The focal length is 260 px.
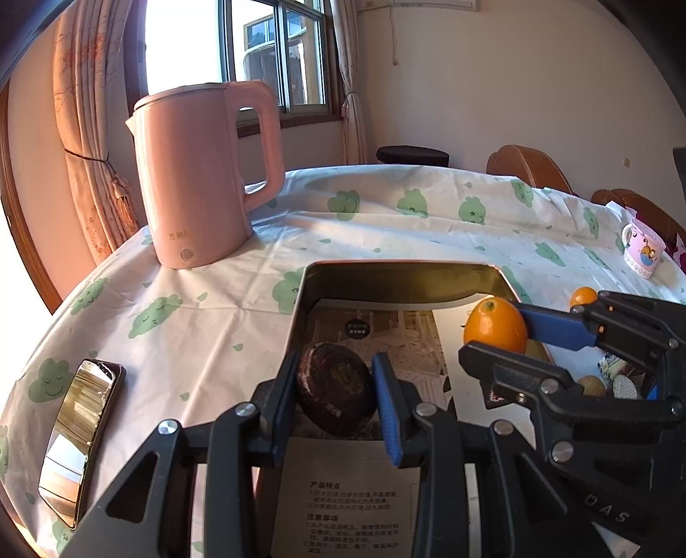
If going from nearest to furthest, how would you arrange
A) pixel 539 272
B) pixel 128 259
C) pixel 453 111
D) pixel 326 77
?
pixel 539 272 < pixel 128 259 < pixel 326 77 < pixel 453 111

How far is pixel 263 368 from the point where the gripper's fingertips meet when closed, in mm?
65

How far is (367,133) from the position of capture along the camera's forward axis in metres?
2.100

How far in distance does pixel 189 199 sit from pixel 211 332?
0.504ft

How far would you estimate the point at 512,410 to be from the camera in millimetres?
126

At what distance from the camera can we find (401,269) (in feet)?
0.617

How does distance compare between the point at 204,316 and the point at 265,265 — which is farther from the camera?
the point at 265,265

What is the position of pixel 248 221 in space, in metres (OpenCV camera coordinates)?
(-0.115, -0.095, 0.323)

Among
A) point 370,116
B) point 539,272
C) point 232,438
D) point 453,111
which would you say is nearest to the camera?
point 232,438

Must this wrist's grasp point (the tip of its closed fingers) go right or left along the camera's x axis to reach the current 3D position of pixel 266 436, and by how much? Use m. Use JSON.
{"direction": "left", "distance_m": 0.021}

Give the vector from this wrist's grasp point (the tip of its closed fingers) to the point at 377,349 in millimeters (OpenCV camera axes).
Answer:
(30, 4, 50)

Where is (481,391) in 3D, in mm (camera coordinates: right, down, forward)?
(95, 63, 142)

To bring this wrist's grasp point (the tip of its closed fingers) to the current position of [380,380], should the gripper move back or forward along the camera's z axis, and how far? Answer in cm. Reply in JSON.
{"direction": "back", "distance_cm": 3.2}

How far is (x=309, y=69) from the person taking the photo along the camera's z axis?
1522mm

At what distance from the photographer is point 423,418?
7.3 cm

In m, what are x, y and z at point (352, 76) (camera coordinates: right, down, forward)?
(0.145, -1.819, 1.632)

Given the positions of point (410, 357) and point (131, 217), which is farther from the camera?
point (131, 217)

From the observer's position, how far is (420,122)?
1.932 metres

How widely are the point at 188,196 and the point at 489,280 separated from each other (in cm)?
30.3

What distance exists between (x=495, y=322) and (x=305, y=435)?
11.5cm

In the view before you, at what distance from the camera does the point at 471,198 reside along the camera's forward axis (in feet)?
1.098

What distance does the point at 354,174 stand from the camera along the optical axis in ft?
1.174

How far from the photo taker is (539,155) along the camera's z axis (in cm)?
98.0

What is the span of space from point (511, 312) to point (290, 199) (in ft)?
1.074

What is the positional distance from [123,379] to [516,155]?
1.767 m

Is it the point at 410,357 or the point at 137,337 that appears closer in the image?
the point at 410,357
